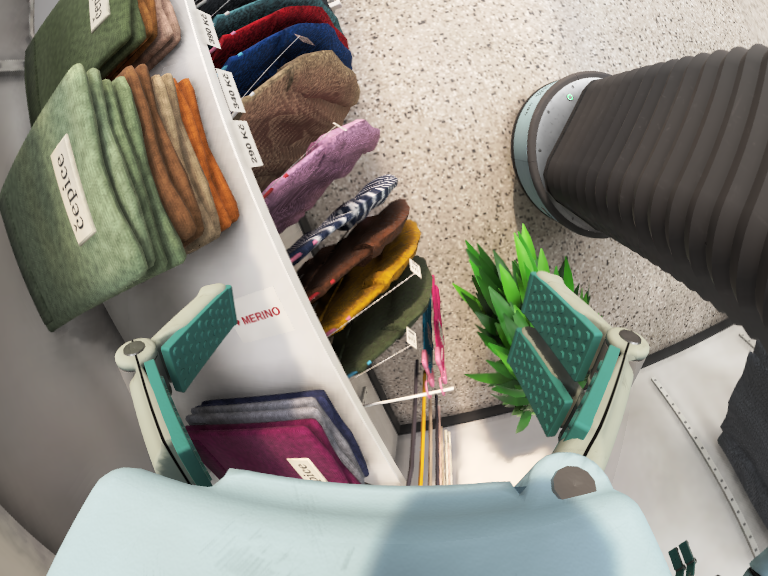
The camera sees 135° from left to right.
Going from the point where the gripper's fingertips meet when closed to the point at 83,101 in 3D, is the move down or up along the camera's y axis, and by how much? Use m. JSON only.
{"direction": "up", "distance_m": 0.120}

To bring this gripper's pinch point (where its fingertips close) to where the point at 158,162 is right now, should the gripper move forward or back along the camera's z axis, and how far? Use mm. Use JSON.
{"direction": "forward", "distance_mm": 48}

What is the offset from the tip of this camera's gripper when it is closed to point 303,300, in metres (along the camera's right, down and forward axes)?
(-0.074, 0.002, 0.177)

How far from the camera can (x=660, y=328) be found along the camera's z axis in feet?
3.819

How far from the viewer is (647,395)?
1.057 meters

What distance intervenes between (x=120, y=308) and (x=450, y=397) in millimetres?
1361

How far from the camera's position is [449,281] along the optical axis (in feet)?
3.922

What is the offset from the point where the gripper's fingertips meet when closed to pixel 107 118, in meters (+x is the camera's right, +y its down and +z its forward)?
(-0.172, -0.117, 0.003)

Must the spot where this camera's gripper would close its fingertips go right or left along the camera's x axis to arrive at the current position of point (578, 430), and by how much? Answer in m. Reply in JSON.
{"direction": "right", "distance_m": 0.039}

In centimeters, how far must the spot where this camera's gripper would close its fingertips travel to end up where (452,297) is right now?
112.2

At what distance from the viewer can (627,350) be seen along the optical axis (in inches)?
2.77

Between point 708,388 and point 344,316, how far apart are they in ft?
5.248

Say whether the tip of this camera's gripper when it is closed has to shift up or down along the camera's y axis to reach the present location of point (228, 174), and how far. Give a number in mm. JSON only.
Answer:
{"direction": "up", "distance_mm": 111}

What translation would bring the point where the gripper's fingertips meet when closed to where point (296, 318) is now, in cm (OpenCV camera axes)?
(-8.2, 2.0, 17.9)

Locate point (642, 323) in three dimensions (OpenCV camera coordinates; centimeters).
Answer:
(119.0, 16.3, 116.7)

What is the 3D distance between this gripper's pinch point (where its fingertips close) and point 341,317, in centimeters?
34.5

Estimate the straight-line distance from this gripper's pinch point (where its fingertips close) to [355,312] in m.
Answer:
0.342

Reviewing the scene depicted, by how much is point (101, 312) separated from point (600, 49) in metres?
1.533

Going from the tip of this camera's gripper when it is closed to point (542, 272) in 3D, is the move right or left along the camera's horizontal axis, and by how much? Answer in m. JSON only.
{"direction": "right", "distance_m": 0.065}

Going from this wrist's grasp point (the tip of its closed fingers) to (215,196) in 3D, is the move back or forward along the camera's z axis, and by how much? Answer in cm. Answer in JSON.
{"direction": "forward", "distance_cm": 11.1}
